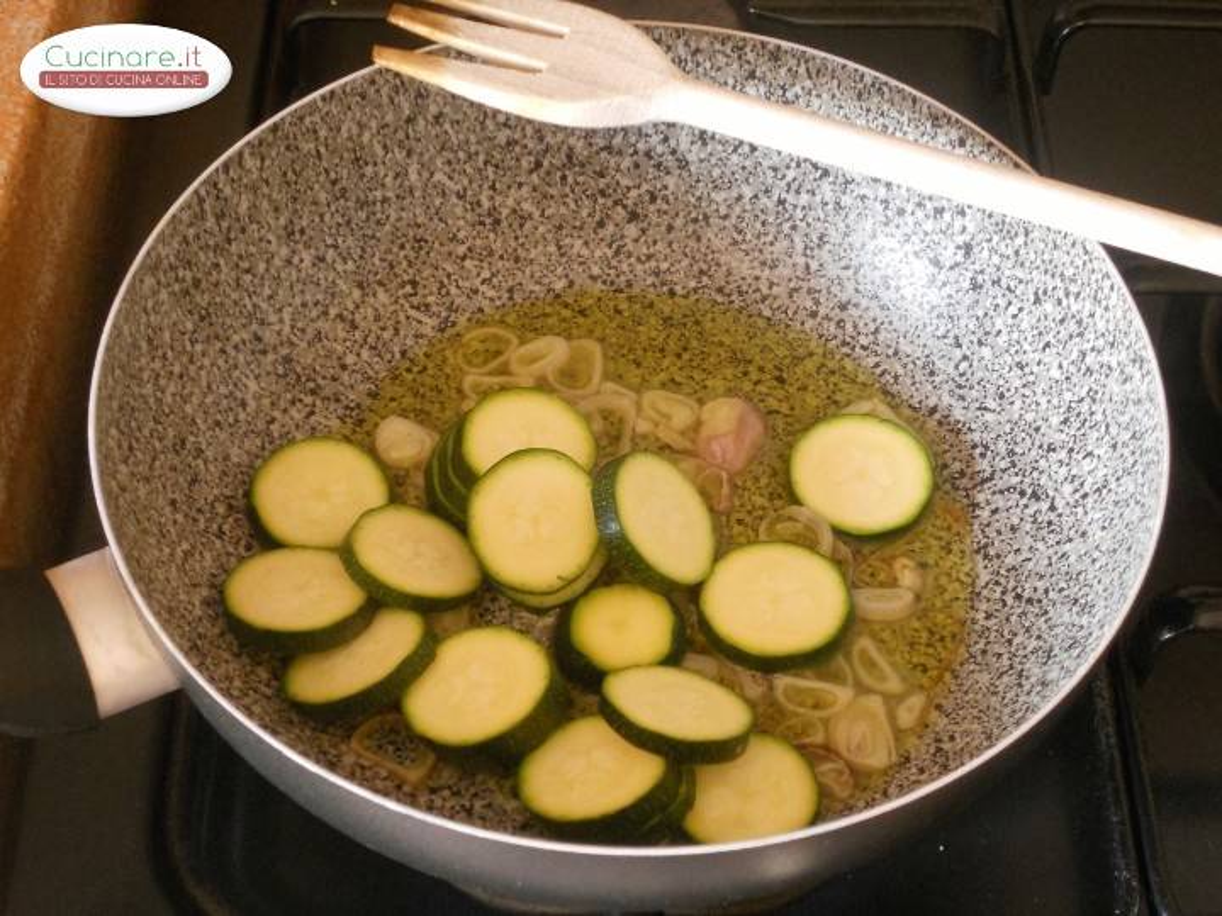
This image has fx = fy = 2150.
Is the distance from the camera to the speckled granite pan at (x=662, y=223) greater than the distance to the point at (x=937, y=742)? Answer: yes
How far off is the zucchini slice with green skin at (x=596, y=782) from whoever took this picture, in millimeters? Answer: About 547 mm.
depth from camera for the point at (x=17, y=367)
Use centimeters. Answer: Maybe 59.8 cm.
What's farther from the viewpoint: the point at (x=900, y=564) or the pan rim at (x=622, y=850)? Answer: The point at (x=900, y=564) is further away.
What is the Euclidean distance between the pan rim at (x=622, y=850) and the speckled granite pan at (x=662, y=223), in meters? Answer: Approximately 0.254 m.
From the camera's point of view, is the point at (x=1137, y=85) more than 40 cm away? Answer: yes
